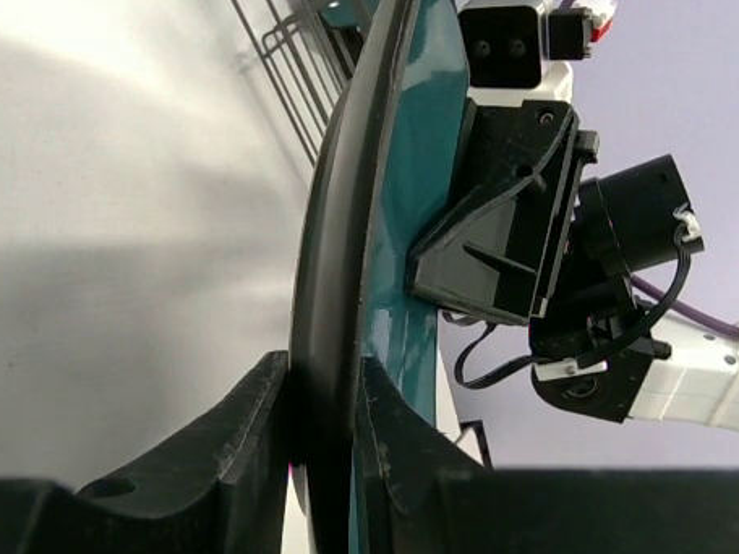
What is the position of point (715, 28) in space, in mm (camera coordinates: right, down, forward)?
(388, -279, 727)

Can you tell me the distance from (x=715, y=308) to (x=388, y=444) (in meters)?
0.761

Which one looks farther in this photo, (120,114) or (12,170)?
(120,114)

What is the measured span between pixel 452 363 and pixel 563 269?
49.0cm

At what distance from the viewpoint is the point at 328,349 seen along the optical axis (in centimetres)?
11.5

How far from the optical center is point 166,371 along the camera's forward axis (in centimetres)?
33.0

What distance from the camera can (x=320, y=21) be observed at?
26.69 inches

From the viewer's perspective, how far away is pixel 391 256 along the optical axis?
0.664 ft

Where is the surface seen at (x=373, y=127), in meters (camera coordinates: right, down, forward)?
(0.001, -0.028, 0.120)

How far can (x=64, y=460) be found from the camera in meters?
0.260

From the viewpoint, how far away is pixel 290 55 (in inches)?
23.03

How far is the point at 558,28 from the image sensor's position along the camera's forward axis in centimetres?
30.0

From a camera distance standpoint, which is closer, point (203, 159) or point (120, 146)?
point (120, 146)

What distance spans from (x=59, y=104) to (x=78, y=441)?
165 mm

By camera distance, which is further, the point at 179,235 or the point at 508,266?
the point at 179,235

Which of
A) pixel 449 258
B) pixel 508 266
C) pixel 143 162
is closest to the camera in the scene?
pixel 449 258

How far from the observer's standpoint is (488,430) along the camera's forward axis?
84.4cm

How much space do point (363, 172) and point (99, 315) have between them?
0.734ft

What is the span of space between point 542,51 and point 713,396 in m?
0.226

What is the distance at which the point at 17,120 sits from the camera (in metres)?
0.282

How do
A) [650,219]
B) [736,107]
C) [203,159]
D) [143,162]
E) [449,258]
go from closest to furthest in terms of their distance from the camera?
[449,258] → [650,219] → [143,162] → [203,159] → [736,107]

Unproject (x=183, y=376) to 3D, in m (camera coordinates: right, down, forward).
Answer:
(-0.102, 0.055, 0.343)

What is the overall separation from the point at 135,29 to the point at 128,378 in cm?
21.6
